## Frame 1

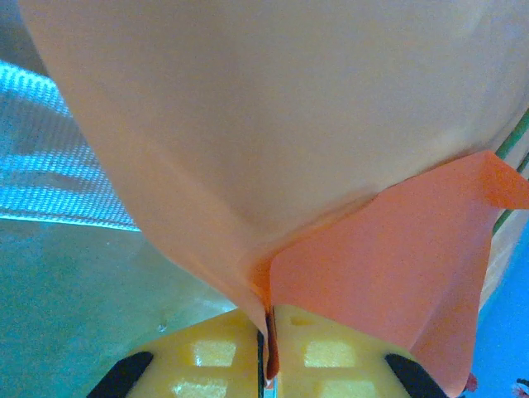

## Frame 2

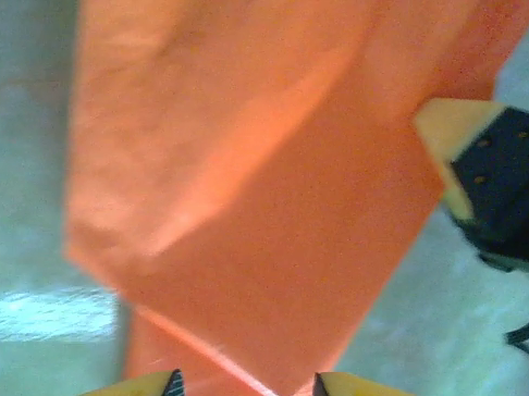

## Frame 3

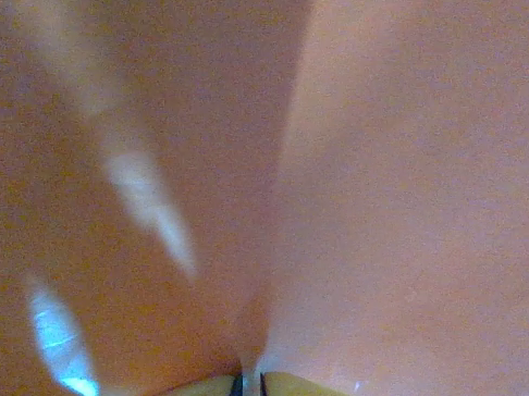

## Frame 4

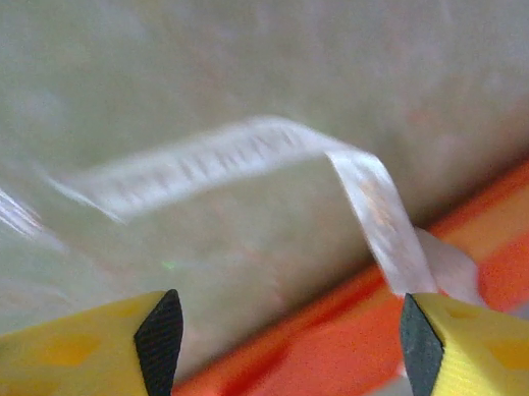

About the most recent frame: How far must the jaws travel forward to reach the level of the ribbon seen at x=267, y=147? 10cm
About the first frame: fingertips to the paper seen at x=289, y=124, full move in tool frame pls right 1cm, then up 4cm, then forward 3cm
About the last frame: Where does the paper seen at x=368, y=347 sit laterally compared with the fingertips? right 6cm
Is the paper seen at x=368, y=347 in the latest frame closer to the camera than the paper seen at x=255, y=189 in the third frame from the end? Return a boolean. false
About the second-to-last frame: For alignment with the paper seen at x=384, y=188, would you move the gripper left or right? right
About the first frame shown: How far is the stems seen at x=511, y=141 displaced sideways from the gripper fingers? right 19cm
